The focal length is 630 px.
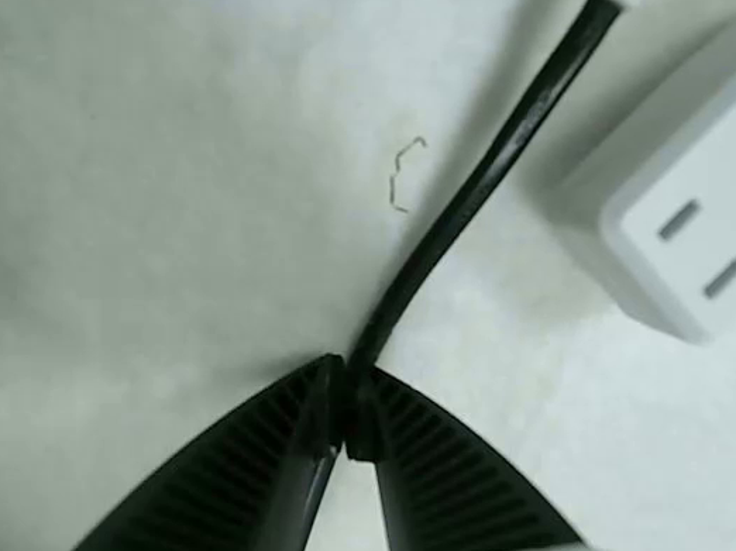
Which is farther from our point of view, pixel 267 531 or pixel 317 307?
pixel 317 307

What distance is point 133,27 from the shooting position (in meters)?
0.101

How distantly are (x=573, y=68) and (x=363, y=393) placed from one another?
2.51 inches

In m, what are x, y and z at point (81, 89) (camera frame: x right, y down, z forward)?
(-0.046, -0.030, 0.104)

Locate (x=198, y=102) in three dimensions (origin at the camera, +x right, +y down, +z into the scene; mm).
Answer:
(-27, -28, 105)

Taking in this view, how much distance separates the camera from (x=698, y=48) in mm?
103

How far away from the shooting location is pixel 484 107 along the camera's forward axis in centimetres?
10.7

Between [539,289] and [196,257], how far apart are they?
2.46 inches

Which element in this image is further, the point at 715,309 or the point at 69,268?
the point at 69,268

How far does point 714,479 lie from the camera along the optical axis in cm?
13.4

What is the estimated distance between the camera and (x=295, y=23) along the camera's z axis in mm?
102

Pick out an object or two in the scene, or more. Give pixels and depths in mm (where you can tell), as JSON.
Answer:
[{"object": "white outlet block", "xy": [722, 202], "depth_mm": 86}, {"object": "thin black cable", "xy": [482, 174]}]

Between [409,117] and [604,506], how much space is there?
9.2cm

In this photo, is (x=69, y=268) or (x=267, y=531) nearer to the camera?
(x=267, y=531)

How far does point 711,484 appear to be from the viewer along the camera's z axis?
134 mm

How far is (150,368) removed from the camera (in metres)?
0.121

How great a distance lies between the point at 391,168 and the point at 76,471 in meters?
0.087

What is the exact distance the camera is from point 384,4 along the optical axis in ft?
0.332
